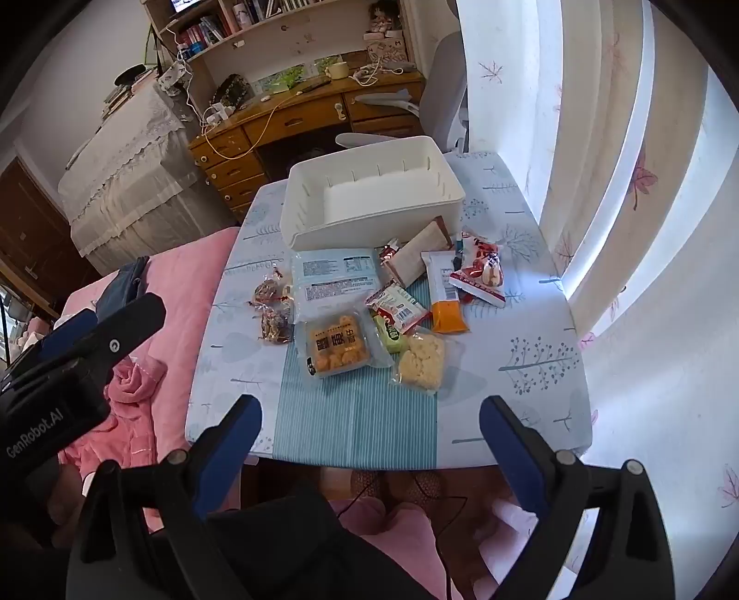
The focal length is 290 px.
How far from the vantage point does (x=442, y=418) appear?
0.34 metres

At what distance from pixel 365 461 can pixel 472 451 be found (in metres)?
0.14

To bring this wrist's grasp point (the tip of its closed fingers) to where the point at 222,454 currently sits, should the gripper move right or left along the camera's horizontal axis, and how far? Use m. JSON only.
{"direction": "left", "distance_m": 0.052}

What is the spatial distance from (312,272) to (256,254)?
212 millimetres

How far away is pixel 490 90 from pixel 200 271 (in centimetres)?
92.9

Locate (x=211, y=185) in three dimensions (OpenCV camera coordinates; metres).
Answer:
(-0.932, -0.773, 1.328)

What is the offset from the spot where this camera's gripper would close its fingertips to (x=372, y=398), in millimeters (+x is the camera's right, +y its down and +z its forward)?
(1, 73, 246)

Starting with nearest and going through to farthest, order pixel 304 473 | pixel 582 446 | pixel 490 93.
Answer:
pixel 582 446 → pixel 490 93 → pixel 304 473

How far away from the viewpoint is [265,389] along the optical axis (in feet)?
1.34

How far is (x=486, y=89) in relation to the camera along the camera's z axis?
0.41 meters

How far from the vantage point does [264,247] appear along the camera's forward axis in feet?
1.85

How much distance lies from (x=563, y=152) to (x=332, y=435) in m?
0.52

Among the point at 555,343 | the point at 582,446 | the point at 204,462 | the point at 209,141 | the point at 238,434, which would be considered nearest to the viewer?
the point at 204,462

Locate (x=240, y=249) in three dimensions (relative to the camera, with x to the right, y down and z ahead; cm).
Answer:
(-29.6, -15.6, 58.2)

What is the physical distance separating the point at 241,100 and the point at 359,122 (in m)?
0.81

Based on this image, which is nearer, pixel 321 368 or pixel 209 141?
pixel 321 368

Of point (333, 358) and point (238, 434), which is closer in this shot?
point (238, 434)

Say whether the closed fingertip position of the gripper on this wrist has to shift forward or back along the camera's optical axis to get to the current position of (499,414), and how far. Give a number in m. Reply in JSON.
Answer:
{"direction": "back", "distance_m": 0.033}

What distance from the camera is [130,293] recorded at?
2.540 ft

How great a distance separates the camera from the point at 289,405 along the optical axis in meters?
0.39

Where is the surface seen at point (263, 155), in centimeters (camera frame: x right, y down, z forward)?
(-55.5, -83.6, 121.0)

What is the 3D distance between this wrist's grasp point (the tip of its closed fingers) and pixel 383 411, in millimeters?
251

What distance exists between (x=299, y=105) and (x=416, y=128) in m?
0.53

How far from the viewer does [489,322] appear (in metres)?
0.39

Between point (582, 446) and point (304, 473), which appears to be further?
point (304, 473)

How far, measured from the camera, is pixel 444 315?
0.39m

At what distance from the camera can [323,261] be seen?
44.4cm
